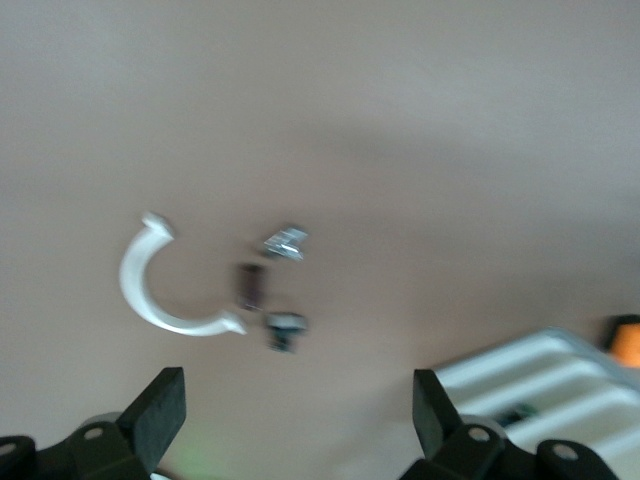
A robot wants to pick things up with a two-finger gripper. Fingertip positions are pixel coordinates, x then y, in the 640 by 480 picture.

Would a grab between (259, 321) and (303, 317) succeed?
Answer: Yes

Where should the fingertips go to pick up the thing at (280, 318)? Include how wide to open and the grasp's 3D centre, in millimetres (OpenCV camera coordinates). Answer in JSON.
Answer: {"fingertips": [[262, 335], [305, 323]], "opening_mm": 68, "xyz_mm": [-60, 130, 590]}

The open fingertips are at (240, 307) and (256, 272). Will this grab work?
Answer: No

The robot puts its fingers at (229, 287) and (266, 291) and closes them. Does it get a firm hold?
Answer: Yes

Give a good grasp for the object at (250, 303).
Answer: [[231, 283], [265, 284]]

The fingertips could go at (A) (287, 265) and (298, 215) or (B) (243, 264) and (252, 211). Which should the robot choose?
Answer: A

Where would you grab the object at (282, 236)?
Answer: [[281, 264], [284, 215]]

